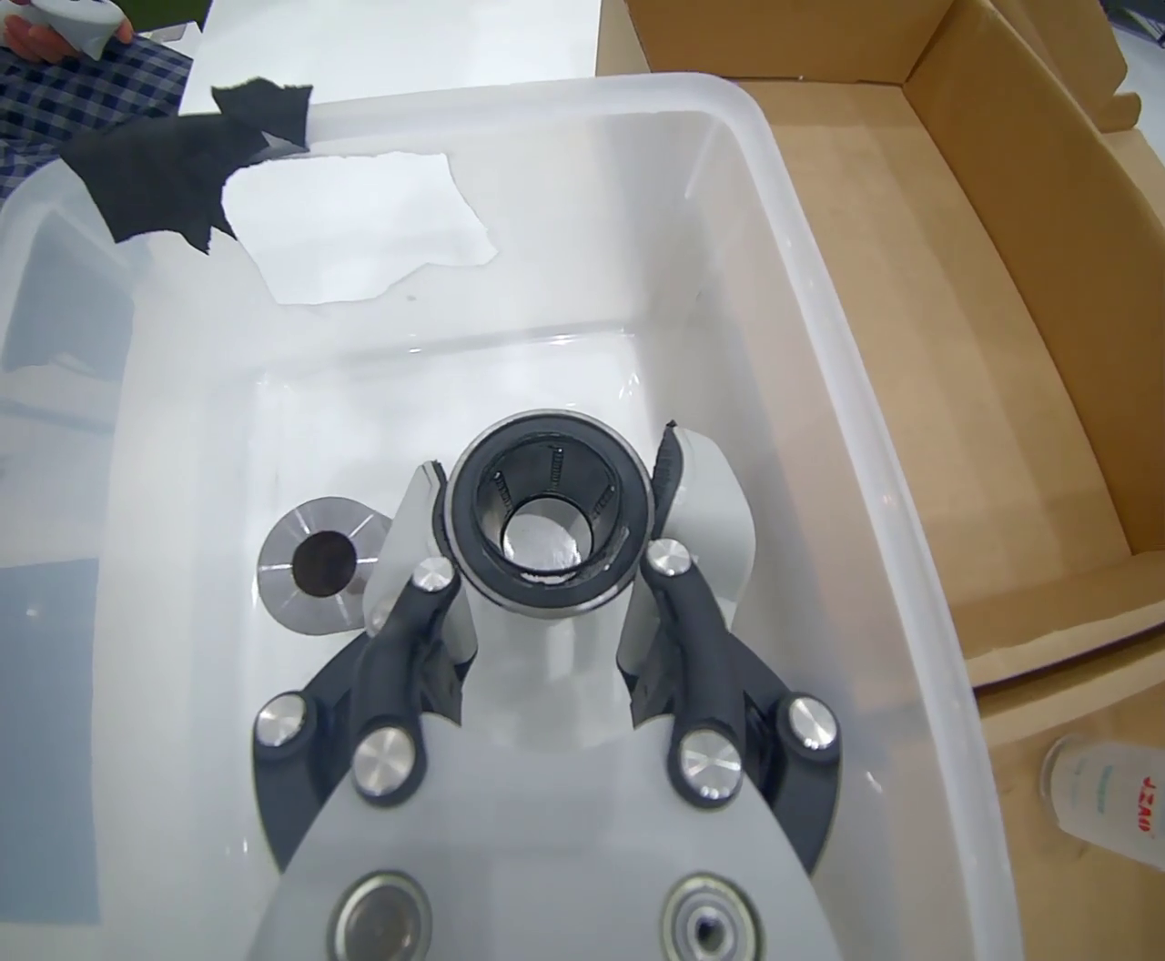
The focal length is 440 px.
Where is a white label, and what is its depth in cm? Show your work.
Position in the image: (355, 227)
Edges: (243, 243), (467, 204)
Span in pixels = √((467 - 243)² + (243 - 204)²) = 227 px
True span ≈ 7.0 cm
Depth = focal length × true span / span in pixels = 440 × 7.0 / 227 = 13.6 cm
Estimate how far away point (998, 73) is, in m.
0.20
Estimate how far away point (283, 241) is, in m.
0.13
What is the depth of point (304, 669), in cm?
15.8
